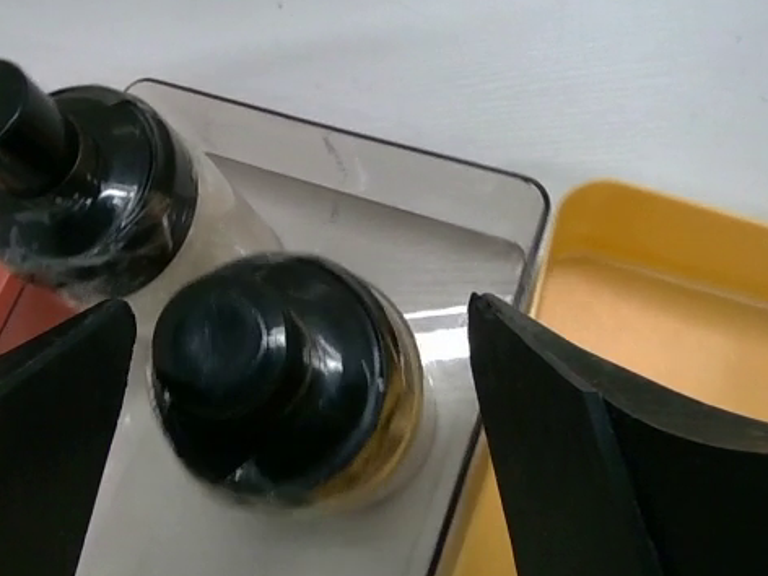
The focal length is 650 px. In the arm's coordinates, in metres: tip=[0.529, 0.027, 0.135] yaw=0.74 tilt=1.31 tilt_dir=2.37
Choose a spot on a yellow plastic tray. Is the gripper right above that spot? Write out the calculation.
Yellow plastic tray: pixel (715, 303)
Where the gripper would land: (299, 310)
Error right in the image ~ 0.124 m
Error up in the image ~ 0.023 m
Image right, in the arm's axes = (cos(yaw), sin(yaw)) = (cos(0.74), sin(0.74)) = (0.738, 0.674)
Image up, in the arm's axes = (-sin(yaw), cos(yaw)) = (-0.674, 0.738)
Move = error right * image right + error up * image up = 0.124 * (0.738, 0.674) + 0.023 * (-0.674, 0.738) = (0.076, 0.101) m
Goal = tip + move = (0.529, 0.027) + (0.076, 0.101) = (0.605, 0.128) m
Length of the move = sqrt(0.076**2 + 0.101**2) = 0.126 m
Lined up (within 0.02 m)? 0.126 >= 0.02, so no
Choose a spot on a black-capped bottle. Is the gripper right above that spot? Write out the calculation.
Black-capped bottle: pixel (288, 376)
Where the gripper would land: (299, 310)
Error right in the image ~ 0.004 m
Error up in the image ~ -0.020 m
Image right, in the arm's axes = (cos(yaw), sin(yaw)) = (cos(0.74), sin(0.74)) = (0.738, 0.674)
Image up, in the arm's axes = (-sin(yaw), cos(yaw)) = (-0.674, 0.738)
Move = error right * image right + error up * image up = 0.004 * (0.738, 0.674) + (-0.020) * (-0.674, 0.738) = (0.016, -0.012) m
Goal = tip + move = (0.529, 0.027) + (0.016, -0.012) = (0.545, 0.015) m
Length of the move = sqrt(0.016**2 + (-0.012)**2) = 0.02000 m
Lined up (within 0.02 m)? 0.02000 >= 0.02, so no
